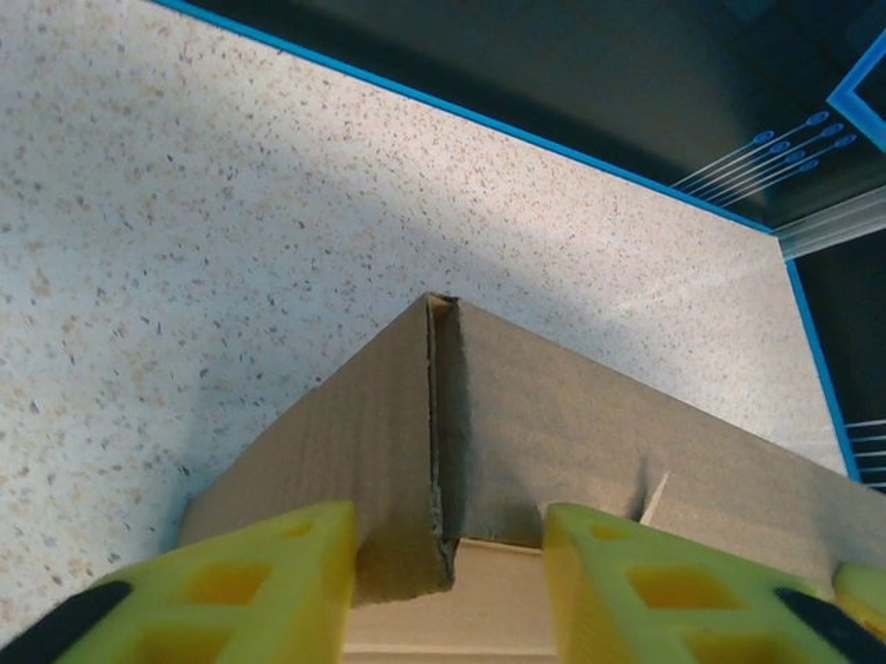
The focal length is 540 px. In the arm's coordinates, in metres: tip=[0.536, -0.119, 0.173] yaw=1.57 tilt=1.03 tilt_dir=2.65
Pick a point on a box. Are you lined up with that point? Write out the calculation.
Box: pixel (463, 422)
Spot straight below the gripper: (450, 529)
Offset right in the image ≈ -0.001 m
Offset up in the image ≈ 0.017 m
Image right, in the arm's axes = (cos(yaw), sin(yaw)) = (cos(1.57), sin(1.57)) = (0.001, 1.000)
Image up, in the arm's axes = (-sin(yaw), cos(yaw)) = (-1.000, 0.001)
Move = offset right * image right + offset up * image up = -0.001 * (0.001, 1.000) + 0.017 * (-1.000, 0.001) = (-0.017, -0.001) m
New position = tip + move = (0.536, -0.119) + (-0.017, -0.001) = (0.519, -0.120) m
Length of the move = sqrt((-0.017)^2 + (-0.001)^2) = 0.017 m
Lined up (within 0.02 m)? 0.017 < 0.02, so yes
